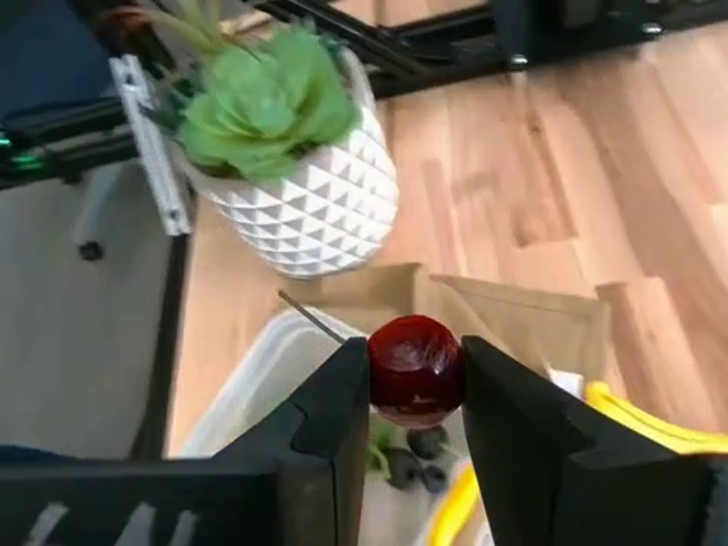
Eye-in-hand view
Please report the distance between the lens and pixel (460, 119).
16.7 inches

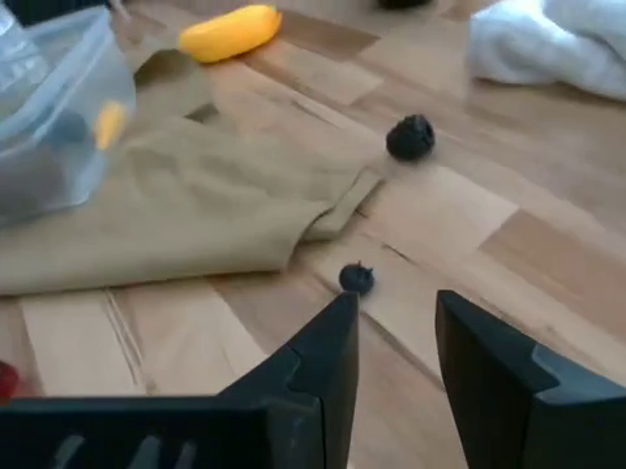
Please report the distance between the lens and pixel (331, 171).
9.6 inches

